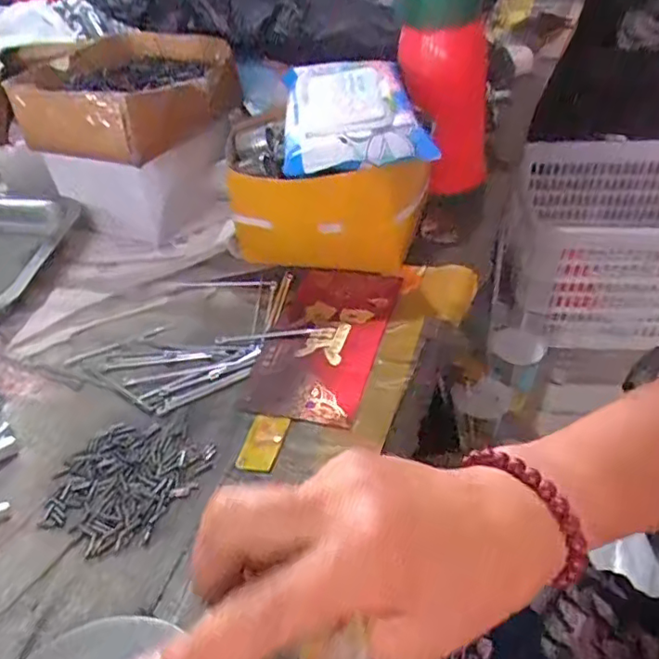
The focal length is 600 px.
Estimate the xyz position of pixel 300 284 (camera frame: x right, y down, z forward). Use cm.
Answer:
(-2.5, -3.9, 51.4)

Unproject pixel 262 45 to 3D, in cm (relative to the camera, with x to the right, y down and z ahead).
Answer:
(-7.1, -30.0, 62.8)

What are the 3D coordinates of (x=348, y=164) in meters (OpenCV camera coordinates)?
(0.014, -0.119, 0.431)

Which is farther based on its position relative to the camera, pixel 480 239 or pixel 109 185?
pixel 480 239

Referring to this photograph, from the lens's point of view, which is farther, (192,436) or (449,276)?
(449,276)

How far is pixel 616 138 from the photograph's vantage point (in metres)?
1.599

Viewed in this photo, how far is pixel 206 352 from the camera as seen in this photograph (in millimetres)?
463

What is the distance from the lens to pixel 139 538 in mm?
348

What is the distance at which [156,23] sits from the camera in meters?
0.638

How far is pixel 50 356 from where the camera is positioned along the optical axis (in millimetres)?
483

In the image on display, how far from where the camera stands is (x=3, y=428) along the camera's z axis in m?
0.418

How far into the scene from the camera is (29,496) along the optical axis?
38.3cm

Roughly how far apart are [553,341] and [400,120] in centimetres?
95.8

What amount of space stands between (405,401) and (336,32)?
38.7 centimetres

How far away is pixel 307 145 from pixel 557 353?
3.290 feet

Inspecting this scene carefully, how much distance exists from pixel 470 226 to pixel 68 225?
43.3 cm

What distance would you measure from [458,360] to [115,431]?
62.7cm

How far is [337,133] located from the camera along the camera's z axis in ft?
1.460

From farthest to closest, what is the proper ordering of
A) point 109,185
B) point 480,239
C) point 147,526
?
point 480,239, point 109,185, point 147,526

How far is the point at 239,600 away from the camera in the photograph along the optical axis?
196mm

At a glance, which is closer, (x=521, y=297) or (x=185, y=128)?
(x=185, y=128)

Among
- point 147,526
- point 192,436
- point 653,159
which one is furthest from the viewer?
point 653,159

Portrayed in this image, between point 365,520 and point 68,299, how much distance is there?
1.391 feet
